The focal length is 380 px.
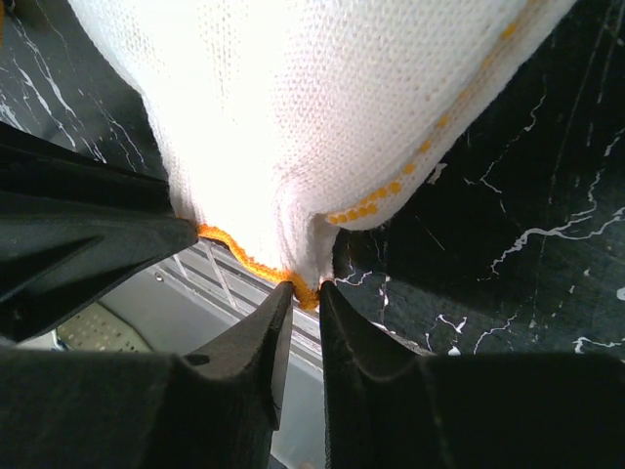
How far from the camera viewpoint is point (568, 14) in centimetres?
6.7

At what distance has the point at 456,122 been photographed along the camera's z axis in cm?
8.5

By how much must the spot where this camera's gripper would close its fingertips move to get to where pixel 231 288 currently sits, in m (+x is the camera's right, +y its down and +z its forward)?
(-0.052, 0.014, 0.109)

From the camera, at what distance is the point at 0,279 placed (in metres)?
0.13

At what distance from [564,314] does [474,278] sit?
26 mm

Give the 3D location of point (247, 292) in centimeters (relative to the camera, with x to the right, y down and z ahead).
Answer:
(-4.2, 3.4, 24.5)

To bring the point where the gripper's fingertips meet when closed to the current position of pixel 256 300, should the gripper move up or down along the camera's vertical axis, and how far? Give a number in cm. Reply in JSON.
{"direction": "down", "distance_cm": 2.0}

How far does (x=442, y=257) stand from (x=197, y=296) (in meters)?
0.23

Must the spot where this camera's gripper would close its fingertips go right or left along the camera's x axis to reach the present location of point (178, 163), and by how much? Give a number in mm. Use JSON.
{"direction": "left", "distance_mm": 49}

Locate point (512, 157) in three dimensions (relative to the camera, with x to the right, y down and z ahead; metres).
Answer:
(0.046, -0.019, 0.089)

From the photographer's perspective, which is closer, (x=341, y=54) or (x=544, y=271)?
(x=341, y=54)

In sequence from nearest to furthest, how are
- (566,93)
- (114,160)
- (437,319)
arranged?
(566,93) < (437,319) < (114,160)

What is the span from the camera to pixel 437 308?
5.55 inches

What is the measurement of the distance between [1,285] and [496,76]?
0.16 metres

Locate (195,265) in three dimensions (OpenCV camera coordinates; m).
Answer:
(-0.083, 0.019, 0.269)

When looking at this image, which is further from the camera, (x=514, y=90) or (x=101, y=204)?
(x=101, y=204)

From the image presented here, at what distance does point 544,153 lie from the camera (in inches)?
3.31

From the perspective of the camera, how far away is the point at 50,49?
0.19m

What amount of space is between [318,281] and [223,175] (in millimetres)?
53

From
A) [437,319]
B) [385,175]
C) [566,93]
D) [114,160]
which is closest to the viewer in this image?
[566,93]

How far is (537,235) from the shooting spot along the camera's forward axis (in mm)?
98

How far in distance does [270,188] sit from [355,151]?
1.49 inches

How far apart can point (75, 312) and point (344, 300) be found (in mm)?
110

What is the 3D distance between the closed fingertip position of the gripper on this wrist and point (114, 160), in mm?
161

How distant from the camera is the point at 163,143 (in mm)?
142

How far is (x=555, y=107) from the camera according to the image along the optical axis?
77 millimetres
